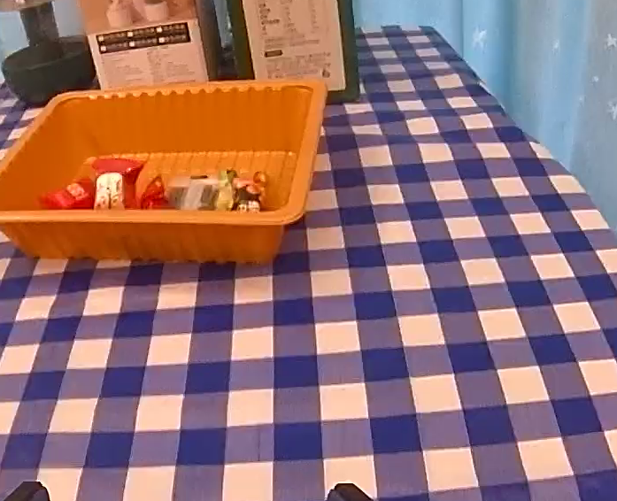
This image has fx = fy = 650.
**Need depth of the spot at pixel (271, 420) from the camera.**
37.8 cm

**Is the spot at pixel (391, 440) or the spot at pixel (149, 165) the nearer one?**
the spot at pixel (391, 440)

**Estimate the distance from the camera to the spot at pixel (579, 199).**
54.3 cm

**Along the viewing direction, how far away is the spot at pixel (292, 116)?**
59.9 cm

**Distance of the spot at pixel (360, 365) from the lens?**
40.9 cm

